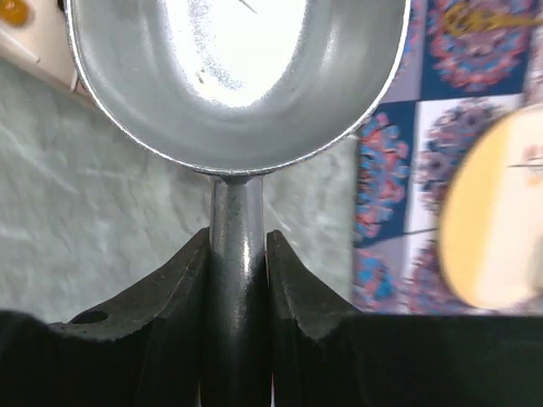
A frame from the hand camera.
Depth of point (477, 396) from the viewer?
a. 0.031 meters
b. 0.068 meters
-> a
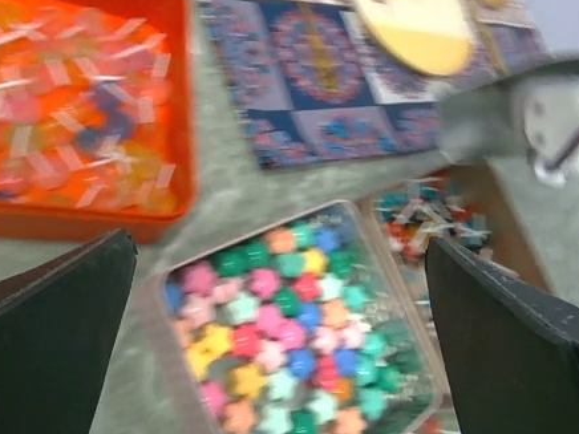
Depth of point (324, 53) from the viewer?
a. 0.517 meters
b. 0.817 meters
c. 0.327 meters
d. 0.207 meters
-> a
